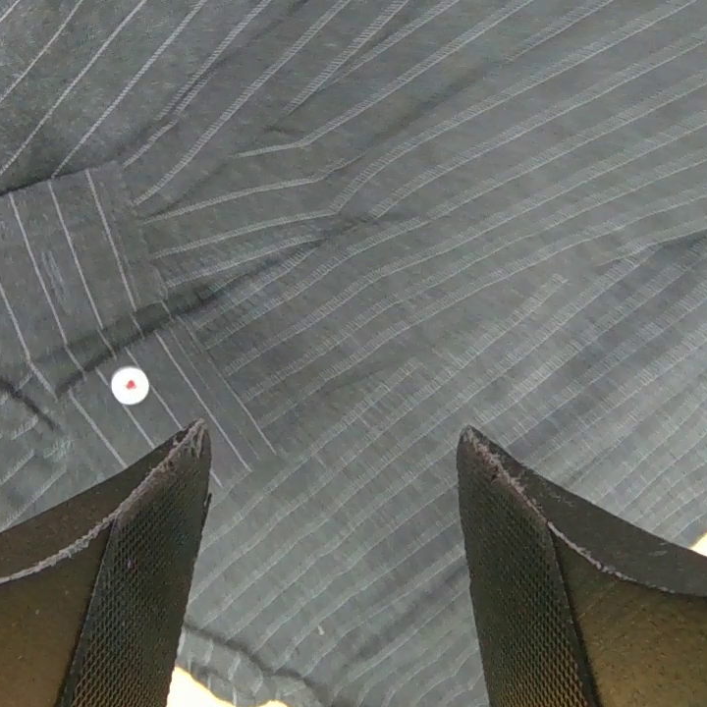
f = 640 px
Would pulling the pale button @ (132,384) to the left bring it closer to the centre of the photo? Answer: no
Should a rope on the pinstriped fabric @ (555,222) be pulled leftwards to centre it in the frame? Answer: yes
